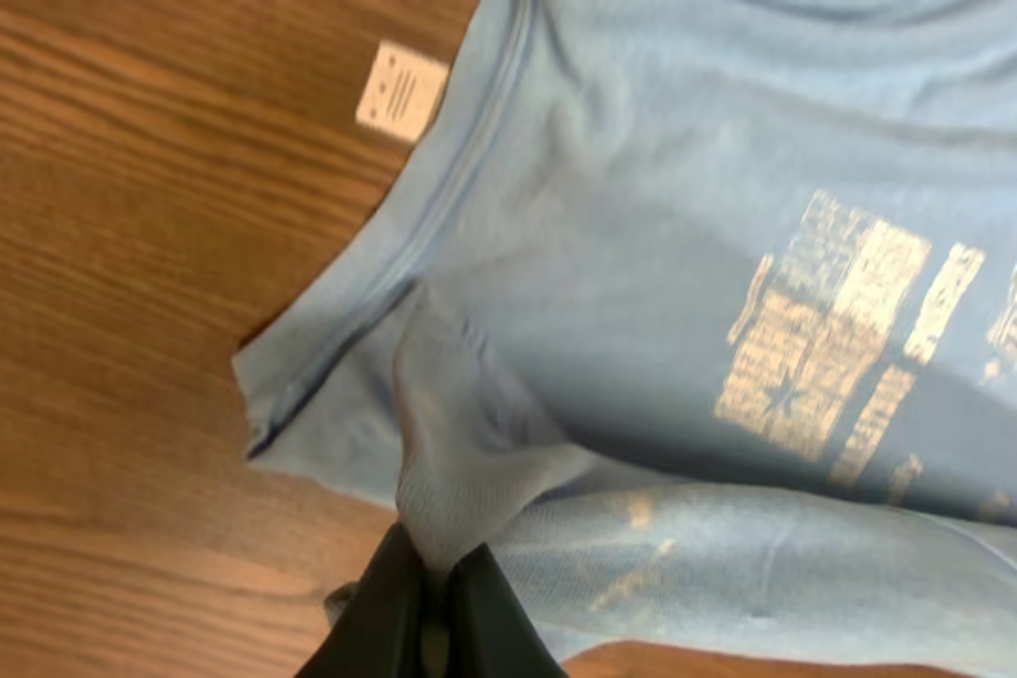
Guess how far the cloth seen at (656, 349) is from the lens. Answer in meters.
0.221
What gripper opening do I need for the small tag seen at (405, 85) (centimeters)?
2.3
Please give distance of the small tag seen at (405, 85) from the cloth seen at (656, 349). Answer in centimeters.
12.6
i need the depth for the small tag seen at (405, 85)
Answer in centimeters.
20.1
